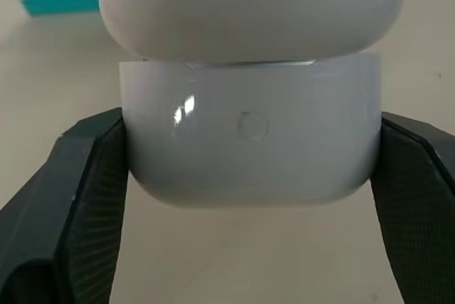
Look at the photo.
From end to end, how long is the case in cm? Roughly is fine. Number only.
5
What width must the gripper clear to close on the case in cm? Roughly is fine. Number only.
3
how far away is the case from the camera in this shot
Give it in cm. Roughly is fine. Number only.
8
